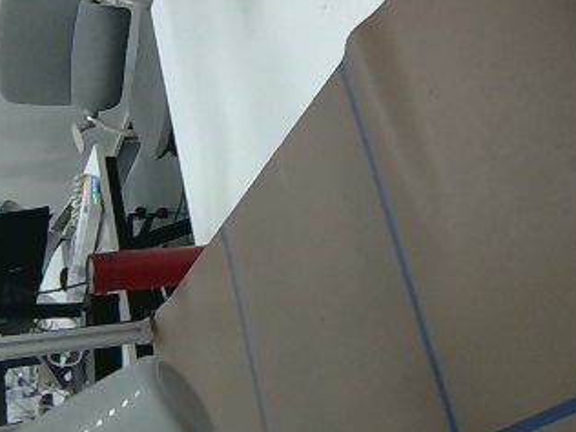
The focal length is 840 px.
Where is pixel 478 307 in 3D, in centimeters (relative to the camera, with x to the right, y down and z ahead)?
(15.4, 7.4, 67.7)

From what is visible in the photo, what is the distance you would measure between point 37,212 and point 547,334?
1775 millimetres

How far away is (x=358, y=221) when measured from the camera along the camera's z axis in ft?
2.77

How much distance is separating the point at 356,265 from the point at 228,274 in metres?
0.36

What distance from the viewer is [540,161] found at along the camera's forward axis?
59.8cm

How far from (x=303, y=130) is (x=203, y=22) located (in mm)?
646

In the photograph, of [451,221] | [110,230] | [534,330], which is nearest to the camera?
[534,330]

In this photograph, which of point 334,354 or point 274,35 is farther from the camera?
point 274,35

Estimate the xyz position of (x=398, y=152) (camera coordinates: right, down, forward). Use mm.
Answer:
(101, -59, 769)

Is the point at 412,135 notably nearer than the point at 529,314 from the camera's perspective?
No

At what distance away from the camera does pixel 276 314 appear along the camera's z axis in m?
1.04

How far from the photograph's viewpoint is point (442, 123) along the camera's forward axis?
704mm

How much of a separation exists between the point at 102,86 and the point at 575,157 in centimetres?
265.0

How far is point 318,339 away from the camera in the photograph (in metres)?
0.94

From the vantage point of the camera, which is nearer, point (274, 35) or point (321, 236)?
point (321, 236)

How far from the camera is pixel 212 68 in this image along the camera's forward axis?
148.5cm

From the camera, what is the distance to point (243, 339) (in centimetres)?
113.8

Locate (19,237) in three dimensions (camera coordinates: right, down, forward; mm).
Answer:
(-668, 52, 2194)

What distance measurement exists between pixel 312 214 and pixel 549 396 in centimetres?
39.0

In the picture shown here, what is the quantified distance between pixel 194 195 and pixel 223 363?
46.8cm

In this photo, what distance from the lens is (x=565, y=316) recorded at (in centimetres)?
58.6

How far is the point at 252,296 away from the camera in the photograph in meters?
1.10

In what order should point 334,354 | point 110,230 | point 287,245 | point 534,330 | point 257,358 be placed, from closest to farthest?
point 534,330 < point 334,354 < point 287,245 < point 257,358 < point 110,230
